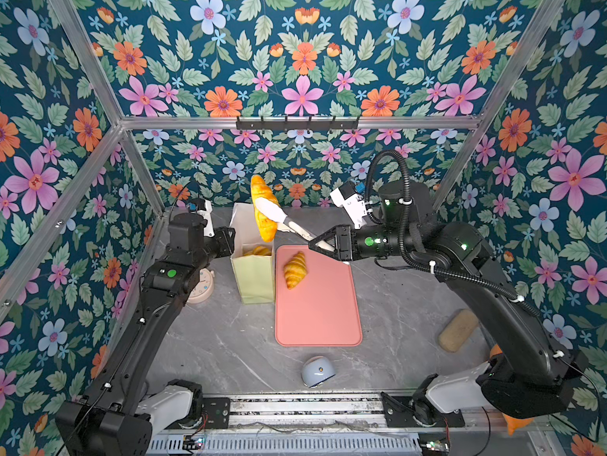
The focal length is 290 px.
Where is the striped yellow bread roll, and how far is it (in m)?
(259, 250), 0.949 m
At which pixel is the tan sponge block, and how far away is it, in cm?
(450, 338), 86.4 cm
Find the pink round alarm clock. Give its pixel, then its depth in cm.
(201, 293), 95.1 cm
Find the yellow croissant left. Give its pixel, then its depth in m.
(295, 268), 0.985 m
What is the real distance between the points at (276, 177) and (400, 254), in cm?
78.3
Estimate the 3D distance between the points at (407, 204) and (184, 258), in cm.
40.3
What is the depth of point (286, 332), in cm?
89.2
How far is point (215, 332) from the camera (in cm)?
90.6
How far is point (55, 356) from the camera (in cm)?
72.7
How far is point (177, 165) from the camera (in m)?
1.101
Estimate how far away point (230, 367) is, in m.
0.843
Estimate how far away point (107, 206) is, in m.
0.932
